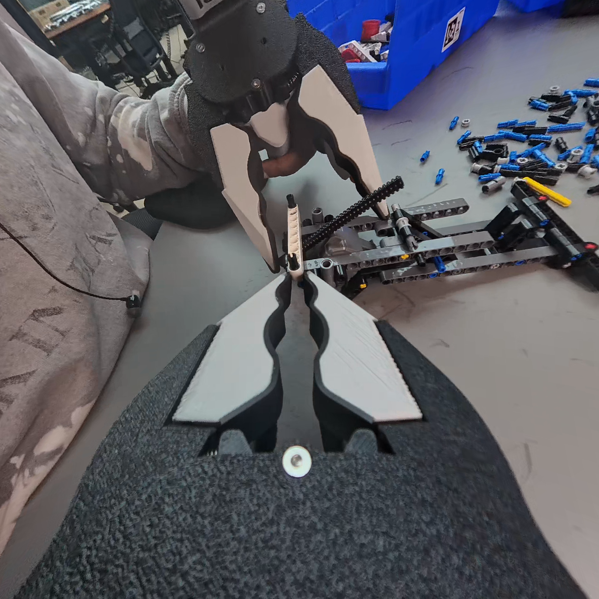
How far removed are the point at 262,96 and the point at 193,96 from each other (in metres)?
0.05

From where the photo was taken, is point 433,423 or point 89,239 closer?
point 433,423

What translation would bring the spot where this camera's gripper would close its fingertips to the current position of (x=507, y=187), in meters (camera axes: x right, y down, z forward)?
(0.176, -0.080, 0.059)

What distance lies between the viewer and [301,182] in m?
0.29

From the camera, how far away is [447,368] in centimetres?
15.5

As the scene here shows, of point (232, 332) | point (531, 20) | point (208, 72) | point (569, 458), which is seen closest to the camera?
point (232, 332)

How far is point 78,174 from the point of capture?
0.25 metres

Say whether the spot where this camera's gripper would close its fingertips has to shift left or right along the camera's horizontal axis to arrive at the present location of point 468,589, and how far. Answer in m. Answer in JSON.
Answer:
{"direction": "right", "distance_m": 0.025}

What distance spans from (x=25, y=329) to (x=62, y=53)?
3822mm

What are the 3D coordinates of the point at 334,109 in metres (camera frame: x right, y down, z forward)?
(0.022, -0.119, 0.157)

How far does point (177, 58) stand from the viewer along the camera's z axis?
11.264 feet

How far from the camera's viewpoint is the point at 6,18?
44.6 cm

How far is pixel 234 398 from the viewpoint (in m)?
0.07

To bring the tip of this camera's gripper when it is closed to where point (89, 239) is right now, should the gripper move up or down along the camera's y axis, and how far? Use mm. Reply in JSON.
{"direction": "up", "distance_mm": 43}

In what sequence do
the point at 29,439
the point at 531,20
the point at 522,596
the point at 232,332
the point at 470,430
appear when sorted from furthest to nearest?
1. the point at 531,20
2. the point at 29,439
3. the point at 232,332
4. the point at 470,430
5. the point at 522,596

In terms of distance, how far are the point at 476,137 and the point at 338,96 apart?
0.18 metres

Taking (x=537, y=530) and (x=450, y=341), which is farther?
(x=450, y=341)

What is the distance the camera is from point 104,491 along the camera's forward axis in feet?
0.17

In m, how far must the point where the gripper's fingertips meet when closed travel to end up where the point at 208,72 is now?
0.14

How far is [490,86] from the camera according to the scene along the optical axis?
0.957 feet

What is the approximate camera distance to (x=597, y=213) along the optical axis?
0.18 metres

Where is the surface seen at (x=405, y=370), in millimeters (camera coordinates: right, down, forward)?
(32, 22, 77)

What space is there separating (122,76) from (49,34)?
2.365 ft

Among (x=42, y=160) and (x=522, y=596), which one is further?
(x=42, y=160)

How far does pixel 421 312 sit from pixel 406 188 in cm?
13.5

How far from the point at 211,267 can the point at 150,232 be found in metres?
0.26

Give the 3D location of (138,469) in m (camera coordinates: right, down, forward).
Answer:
(-0.034, 0.036, 0.054)
